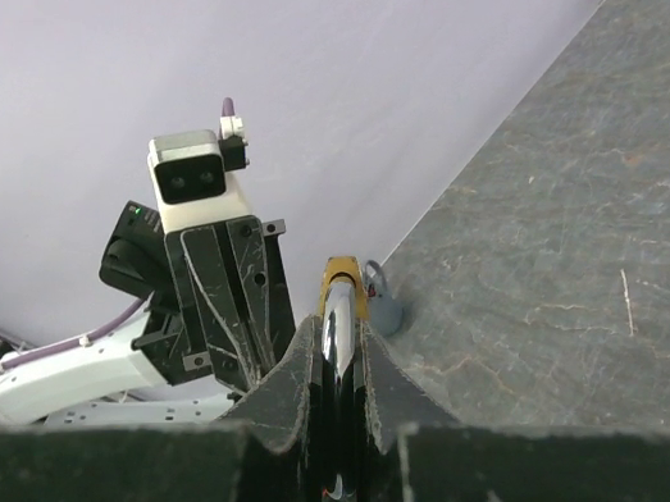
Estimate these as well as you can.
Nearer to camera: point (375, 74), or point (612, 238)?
Point (612, 238)
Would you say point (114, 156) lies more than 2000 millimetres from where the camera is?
No
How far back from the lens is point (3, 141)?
671 millimetres
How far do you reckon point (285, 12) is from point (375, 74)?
156 millimetres
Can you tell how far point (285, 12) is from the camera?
688 millimetres
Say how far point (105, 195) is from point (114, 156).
59 millimetres
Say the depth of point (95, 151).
702 millimetres
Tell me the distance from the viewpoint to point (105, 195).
728 millimetres
